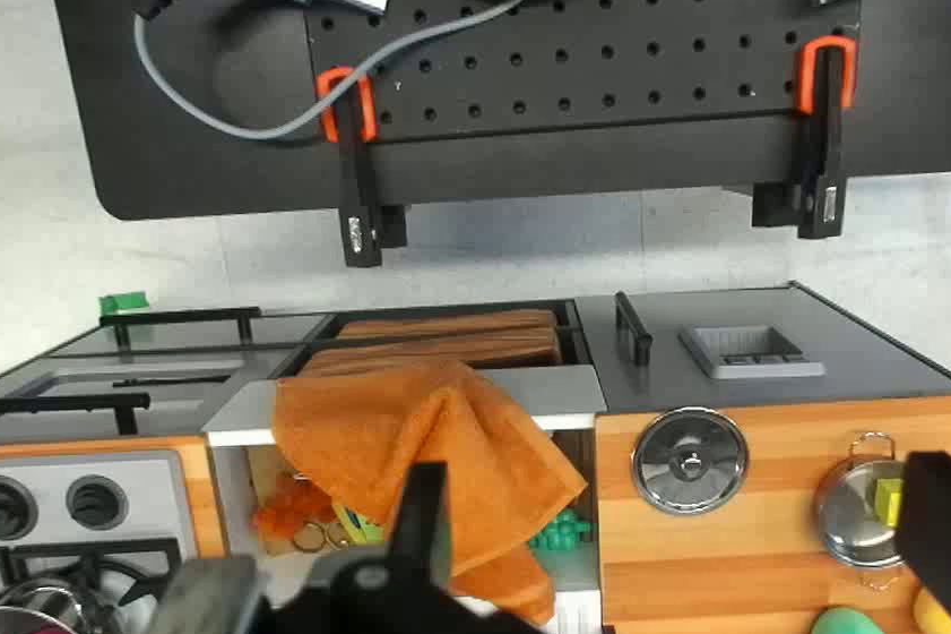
The lid near (690, 454) is roughly 10 centimeters across.
